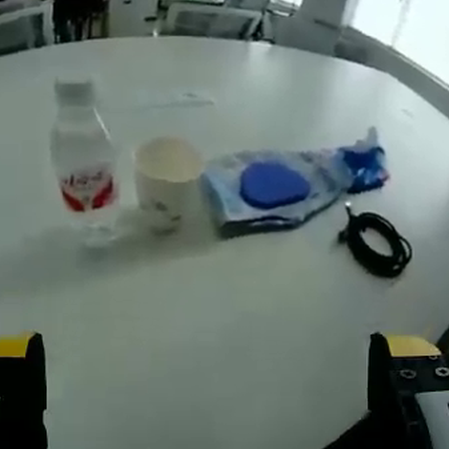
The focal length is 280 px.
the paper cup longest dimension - 10.2 cm.
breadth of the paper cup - 6.2 cm.
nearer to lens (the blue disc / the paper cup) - The paper cup.
